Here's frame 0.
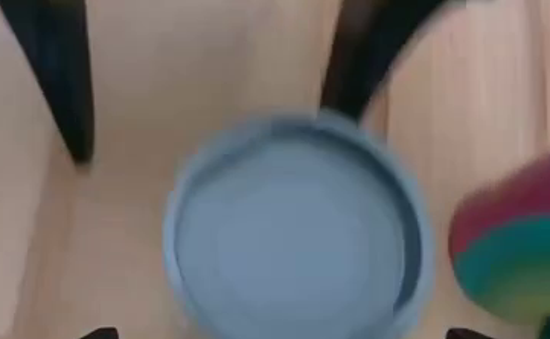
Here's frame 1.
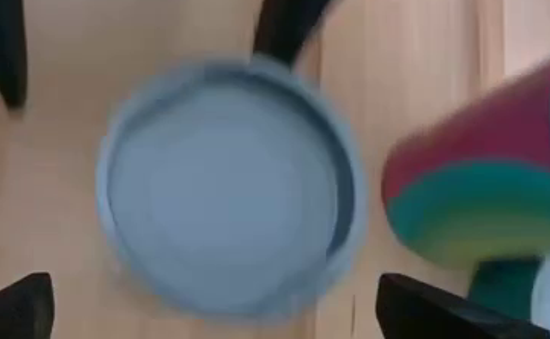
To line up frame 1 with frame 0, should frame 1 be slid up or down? down
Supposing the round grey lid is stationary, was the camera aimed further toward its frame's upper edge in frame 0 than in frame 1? yes
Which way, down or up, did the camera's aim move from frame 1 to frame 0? up
